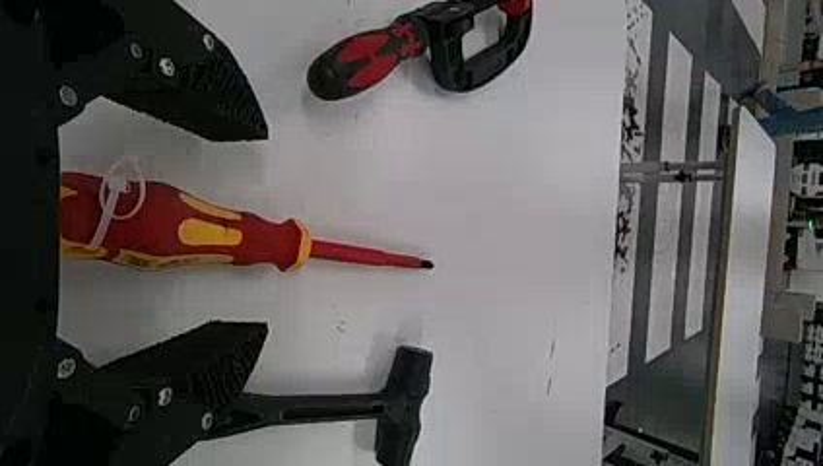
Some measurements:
grip width for the clamp handle located at x=362, y=61 - 23 mm.
the hammer located at x=259, y=412 distance from lens - 193 mm.
d(the clamp handle located at x=362, y=61, the screwdriver located at x=179, y=232) - 111 mm.
